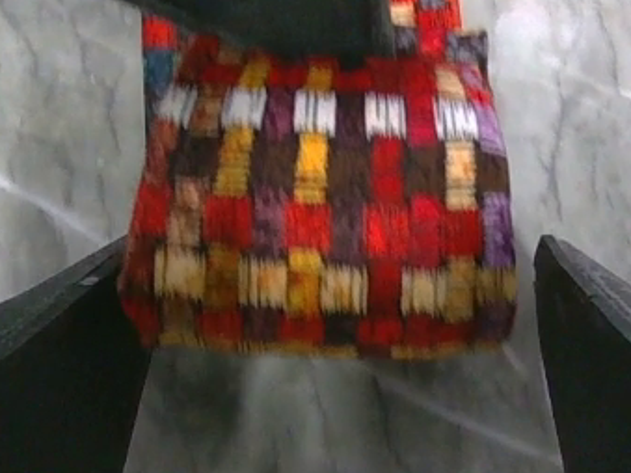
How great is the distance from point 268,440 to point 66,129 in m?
0.073

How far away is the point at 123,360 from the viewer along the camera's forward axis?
13.1cm

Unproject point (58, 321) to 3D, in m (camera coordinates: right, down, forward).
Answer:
(-0.032, 0.010, 0.105)

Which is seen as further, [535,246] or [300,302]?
[535,246]

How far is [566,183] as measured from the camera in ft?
0.528

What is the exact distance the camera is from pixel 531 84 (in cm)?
16.5

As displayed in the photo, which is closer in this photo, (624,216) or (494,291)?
(494,291)

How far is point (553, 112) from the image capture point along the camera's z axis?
0.164 meters

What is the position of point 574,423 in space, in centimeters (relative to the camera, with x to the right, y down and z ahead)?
(3.8, 2.7, 11.7)

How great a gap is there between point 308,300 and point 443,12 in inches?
3.26

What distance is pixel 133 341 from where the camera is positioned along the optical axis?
135mm

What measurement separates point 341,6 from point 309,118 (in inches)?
0.68

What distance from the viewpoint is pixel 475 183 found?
10.7 centimetres

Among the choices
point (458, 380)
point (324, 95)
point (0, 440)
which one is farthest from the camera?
point (458, 380)

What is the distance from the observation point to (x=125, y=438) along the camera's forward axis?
133 millimetres

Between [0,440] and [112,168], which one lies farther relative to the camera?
[112,168]

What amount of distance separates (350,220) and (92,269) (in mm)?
42

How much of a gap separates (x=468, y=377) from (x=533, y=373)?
0.041ft

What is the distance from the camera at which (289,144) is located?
0.109 meters

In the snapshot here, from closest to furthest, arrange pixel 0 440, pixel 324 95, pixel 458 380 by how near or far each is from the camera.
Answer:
1. pixel 0 440
2. pixel 324 95
3. pixel 458 380

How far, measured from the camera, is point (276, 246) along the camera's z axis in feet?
0.347

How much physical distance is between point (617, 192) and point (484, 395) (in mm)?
49

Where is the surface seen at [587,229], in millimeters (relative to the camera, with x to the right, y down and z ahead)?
(55, -1, 159)
